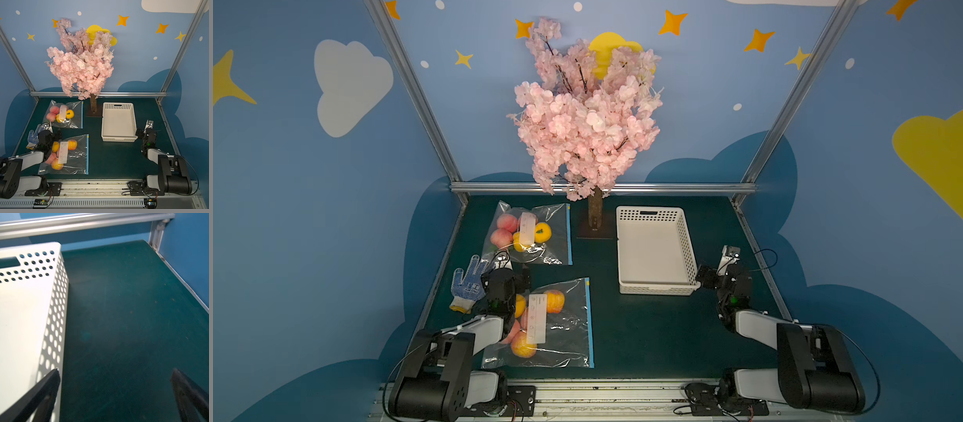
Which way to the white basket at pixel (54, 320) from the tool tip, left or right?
From what I can see, left.
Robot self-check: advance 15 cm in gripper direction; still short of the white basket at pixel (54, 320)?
no
